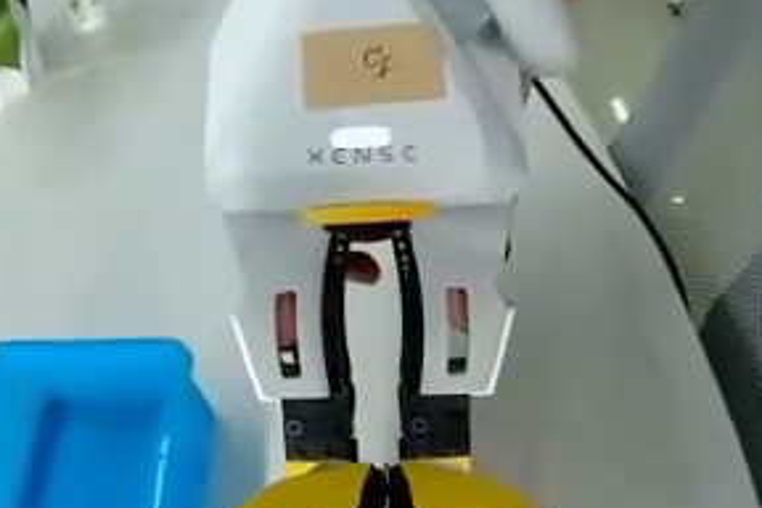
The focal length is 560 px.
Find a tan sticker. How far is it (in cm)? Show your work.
Location: (390, 62)
Edge pixels: (303, 71), (443, 59)
Apparent size = √((443 - 303)² + (71 - 59)²) = 141 px
Real size ≈ 2.5 cm
Depth = focal length · real size / apparent size = 560 · 2.5 / 141 = 9.9 cm
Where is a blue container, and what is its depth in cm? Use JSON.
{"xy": [80, 466], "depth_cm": 23.2}
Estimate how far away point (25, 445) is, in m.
0.23
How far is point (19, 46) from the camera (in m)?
0.46
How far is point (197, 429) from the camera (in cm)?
22.7
